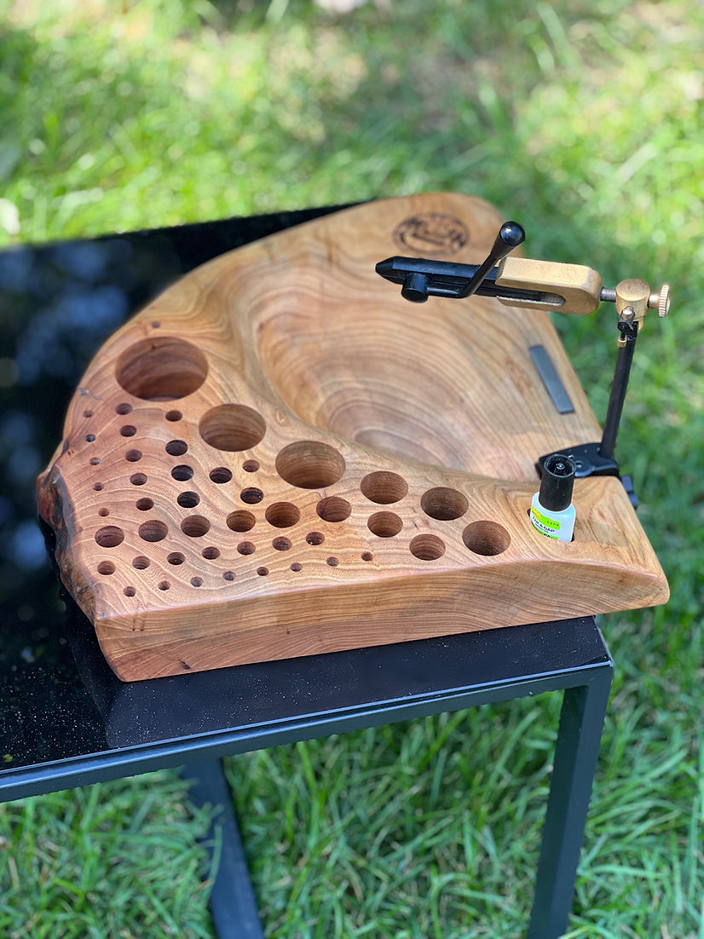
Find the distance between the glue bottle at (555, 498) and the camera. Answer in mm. 1123
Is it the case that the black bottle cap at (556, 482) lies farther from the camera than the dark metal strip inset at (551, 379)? No
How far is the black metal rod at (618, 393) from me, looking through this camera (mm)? 1189
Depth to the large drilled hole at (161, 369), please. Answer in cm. 128.9
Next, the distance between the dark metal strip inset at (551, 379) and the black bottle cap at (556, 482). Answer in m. 0.193
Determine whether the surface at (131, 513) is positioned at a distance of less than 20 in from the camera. No
